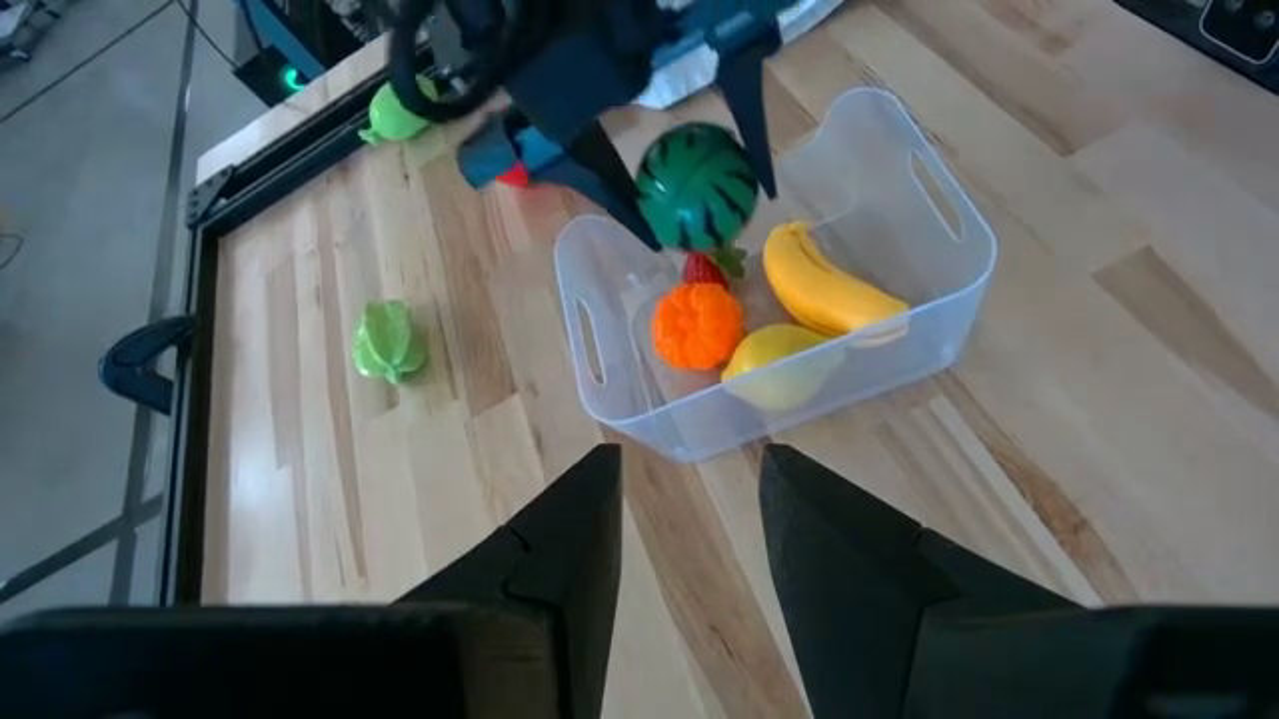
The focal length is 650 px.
Q1. Grasp planning: width of the orange?
A1. 5.2 centimetres

Q2. Depth of the yellow banana from the viewer?
A2. 33.4 centimetres

Q3. I'd like the distance from the camera to the orange.
A3. 36.2 centimetres

